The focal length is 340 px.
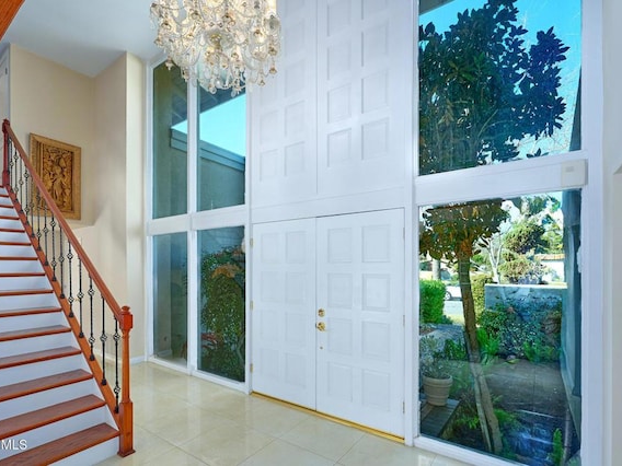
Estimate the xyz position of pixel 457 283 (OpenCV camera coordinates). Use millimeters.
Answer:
(1266, 443, 3013)

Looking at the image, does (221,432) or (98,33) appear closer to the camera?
(221,432)

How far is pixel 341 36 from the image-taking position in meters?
3.54

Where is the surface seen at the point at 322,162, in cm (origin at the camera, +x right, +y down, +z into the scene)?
(12, -75, 365)

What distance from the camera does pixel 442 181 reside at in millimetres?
2989

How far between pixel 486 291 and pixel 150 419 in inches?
137

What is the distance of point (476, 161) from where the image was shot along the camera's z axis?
290 cm

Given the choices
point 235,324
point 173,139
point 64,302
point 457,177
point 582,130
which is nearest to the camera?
point 582,130

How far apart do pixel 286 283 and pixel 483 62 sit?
284 centimetres

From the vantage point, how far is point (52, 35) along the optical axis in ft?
16.2

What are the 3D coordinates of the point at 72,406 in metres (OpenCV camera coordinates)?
(-2.03, 1.48, 2.84)

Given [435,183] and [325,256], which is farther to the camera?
[325,256]

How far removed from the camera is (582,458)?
2.38 m

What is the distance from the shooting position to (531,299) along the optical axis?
2677 mm

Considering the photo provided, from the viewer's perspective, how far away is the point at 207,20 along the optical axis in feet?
7.19

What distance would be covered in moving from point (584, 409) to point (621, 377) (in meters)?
0.47

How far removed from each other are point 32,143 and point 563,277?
6.99 m

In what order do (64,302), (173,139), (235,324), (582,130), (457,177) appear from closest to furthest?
1. (582,130)
2. (457,177)
3. (64,302)
4. (235,324)
5. (173,139)

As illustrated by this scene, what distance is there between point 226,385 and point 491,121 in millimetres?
4197

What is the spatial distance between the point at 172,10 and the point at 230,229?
275cm

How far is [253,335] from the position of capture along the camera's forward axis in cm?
420

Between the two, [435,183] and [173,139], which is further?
[173,139]

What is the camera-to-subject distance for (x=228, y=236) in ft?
15.1
